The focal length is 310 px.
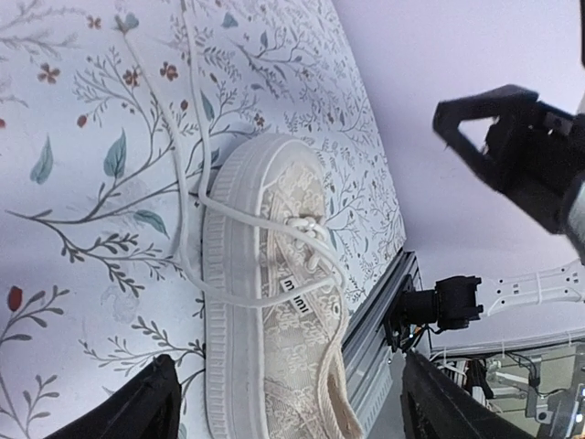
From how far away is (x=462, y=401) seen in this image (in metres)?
0.061

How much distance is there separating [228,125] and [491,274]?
0.697 metres

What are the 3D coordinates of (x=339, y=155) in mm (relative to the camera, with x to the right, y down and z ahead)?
(71, -85, 433)

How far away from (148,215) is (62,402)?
11.6cm

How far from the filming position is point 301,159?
0.232m

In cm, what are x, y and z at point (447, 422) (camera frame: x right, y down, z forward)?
(4.1, 5.3, 6.1)

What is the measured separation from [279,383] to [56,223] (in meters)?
0.145

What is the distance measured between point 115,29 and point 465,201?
708mm

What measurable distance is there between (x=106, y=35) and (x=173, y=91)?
66 mm

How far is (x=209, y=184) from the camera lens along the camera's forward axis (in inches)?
8.64

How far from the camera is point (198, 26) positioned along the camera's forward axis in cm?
23.7

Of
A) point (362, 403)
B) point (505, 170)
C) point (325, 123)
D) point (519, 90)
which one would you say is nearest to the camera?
point (519, 90)

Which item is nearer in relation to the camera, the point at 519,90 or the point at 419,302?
the point at 519,90

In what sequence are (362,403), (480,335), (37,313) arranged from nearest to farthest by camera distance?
(37,313) → (362,403) → (480,335)

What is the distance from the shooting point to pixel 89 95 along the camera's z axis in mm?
148

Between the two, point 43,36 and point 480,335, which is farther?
point 480,335

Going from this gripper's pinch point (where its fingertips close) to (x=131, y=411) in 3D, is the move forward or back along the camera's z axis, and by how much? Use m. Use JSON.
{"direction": "back", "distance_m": 0.032}

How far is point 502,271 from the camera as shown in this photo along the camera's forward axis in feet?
2.032

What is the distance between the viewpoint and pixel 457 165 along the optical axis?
629mm

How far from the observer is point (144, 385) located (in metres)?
0.071

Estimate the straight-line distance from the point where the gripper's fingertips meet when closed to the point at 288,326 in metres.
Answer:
0.078

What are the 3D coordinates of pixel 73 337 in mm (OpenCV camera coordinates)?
(-105, 60, 119)

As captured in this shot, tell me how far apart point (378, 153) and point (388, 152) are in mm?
93

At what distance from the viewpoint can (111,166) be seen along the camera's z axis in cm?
15.6

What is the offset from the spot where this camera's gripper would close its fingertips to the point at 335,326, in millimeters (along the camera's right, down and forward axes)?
(27, 15, 83)

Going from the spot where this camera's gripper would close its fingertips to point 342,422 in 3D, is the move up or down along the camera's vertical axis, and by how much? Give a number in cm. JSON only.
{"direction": "down", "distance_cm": 8.0}

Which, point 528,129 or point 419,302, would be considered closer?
point 528,129
